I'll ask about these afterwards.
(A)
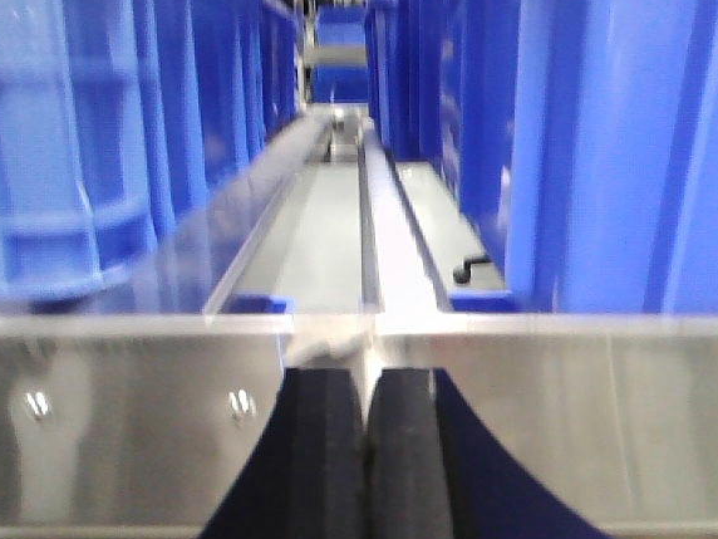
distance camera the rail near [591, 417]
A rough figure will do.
8 in
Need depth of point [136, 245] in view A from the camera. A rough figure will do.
10 in
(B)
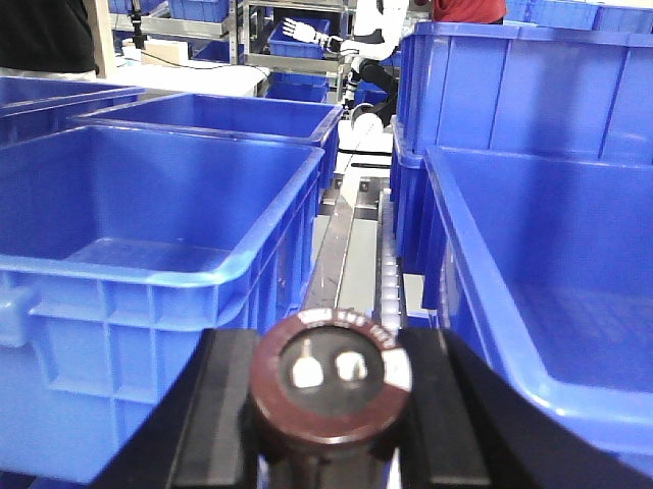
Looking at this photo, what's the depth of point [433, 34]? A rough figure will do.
23 in
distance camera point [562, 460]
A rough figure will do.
3 in
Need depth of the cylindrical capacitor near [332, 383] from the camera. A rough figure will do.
3 in
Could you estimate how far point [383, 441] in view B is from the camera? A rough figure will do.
3 in
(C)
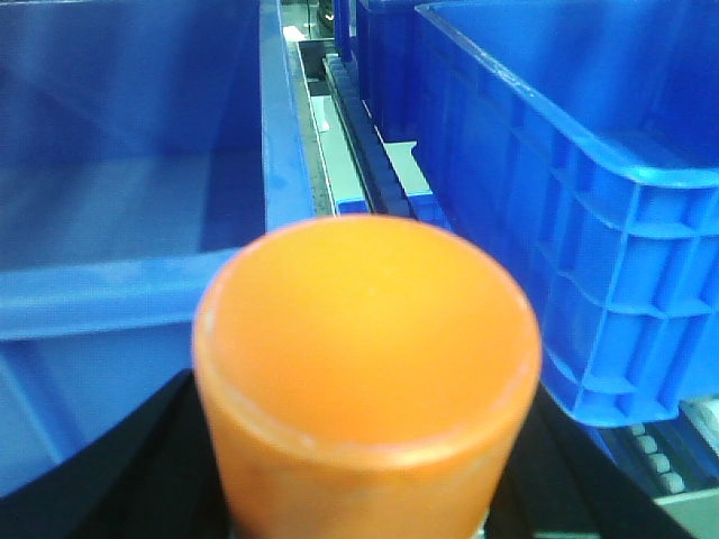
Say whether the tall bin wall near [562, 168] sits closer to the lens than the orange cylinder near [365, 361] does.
No
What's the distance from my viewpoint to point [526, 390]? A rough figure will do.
3 in
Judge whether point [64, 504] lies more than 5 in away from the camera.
No
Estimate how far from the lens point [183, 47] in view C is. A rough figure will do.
22 in
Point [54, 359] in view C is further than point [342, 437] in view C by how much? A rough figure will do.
5 in
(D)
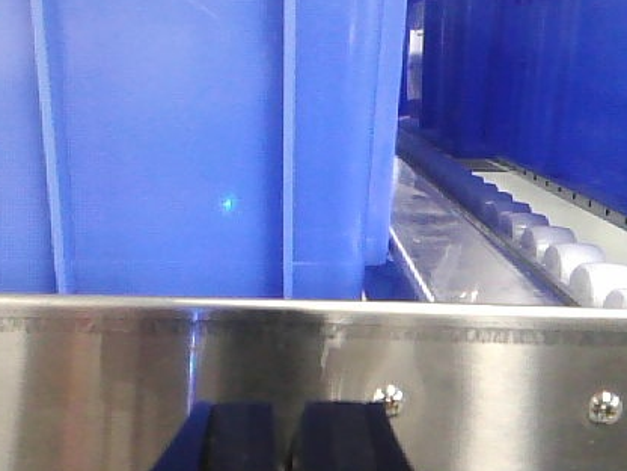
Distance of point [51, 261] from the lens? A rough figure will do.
9 in
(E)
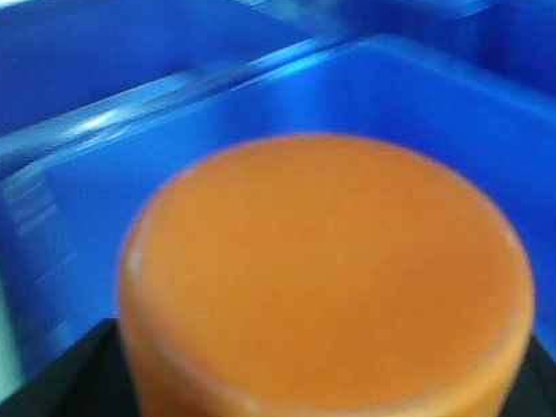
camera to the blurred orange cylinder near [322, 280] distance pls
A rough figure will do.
3 in
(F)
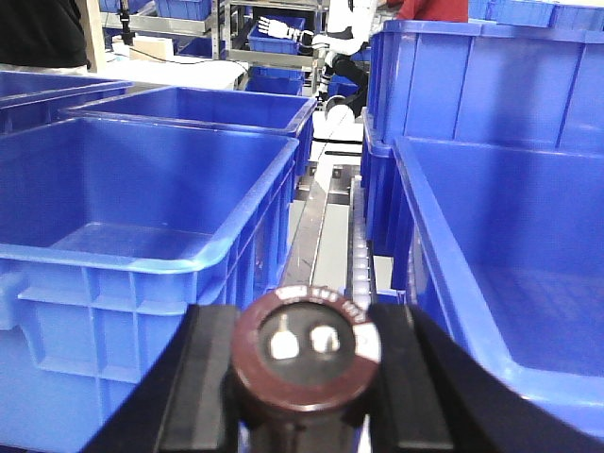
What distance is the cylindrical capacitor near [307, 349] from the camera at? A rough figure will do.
3 in
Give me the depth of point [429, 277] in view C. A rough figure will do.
3 in
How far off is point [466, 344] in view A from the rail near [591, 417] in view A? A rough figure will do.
2 in
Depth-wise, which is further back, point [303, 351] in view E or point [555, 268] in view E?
Point [555, 268] in view E
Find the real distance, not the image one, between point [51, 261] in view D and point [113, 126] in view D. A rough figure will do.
2 in
